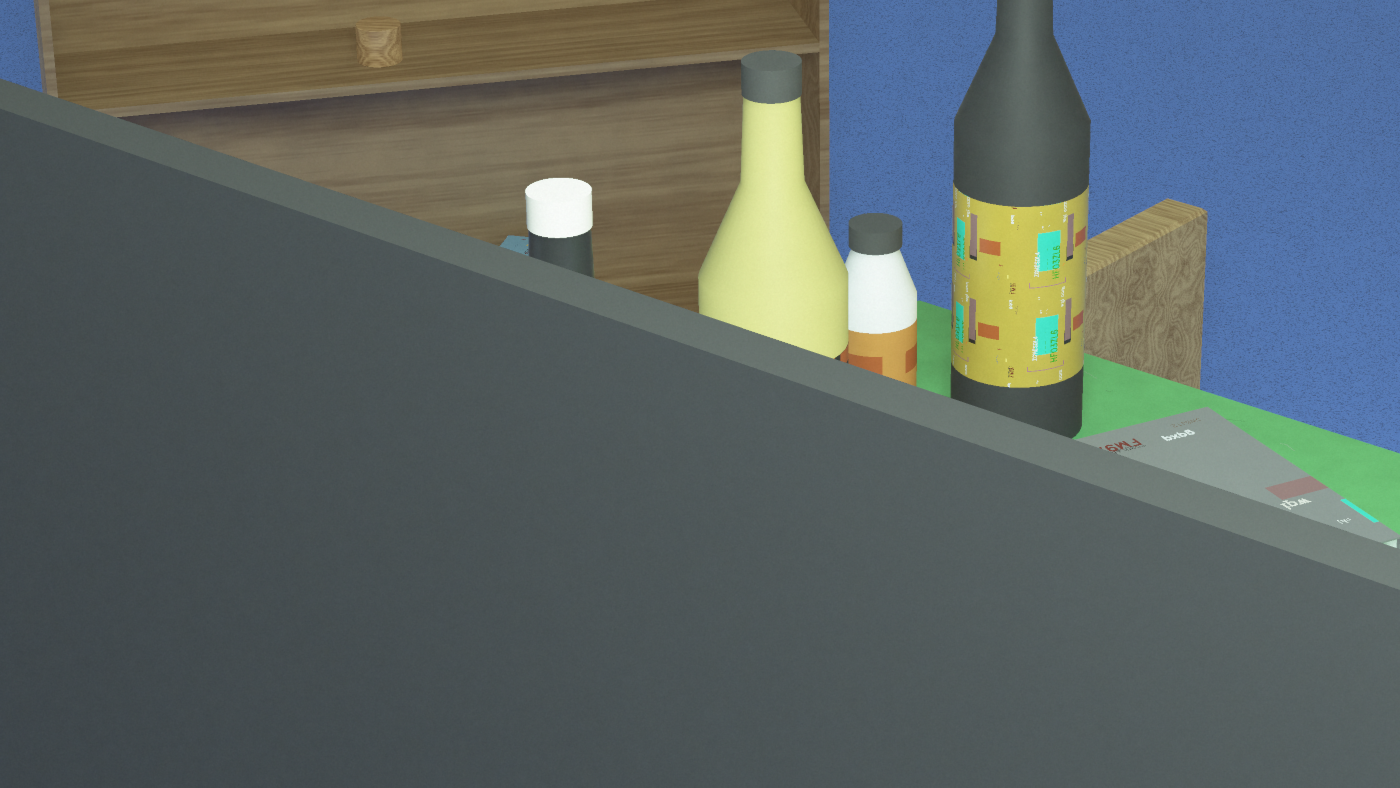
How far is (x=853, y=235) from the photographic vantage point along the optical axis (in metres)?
2.057

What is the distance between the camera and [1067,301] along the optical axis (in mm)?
2087

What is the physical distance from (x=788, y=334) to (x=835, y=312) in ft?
0.094

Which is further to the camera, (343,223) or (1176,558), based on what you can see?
(343,223)

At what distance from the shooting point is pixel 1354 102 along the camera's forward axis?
14.146 ft

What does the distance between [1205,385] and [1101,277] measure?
294 millimetres

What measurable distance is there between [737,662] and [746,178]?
71.1cm

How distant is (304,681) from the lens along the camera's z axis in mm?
1320

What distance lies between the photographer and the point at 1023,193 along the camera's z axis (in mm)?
2050

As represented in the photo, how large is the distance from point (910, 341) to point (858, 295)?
43 millimetres

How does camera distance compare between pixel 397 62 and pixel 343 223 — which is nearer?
pixel 343 223

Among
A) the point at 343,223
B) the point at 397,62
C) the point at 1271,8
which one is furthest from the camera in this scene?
the point at 1271,8

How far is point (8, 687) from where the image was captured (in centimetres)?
145.0

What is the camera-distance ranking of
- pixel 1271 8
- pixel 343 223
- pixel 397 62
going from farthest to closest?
pixel 1271 8 → pixel 397 62 → pixel 343 223

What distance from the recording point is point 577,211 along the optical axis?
5.499 feet

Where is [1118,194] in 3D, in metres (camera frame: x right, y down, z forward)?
(0.458, -0.218, 4.071)

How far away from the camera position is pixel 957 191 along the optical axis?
2.078 m

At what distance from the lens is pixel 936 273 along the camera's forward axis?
388.4 centimetres

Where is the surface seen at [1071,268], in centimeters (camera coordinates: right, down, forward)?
(20.8, -7.0, 208.1)

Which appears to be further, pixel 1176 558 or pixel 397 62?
pixel 397 62

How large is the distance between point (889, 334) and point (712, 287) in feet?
0.746

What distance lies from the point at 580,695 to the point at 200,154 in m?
0.233

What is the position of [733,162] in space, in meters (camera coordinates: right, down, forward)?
(0.034, -0.237, 3.810)
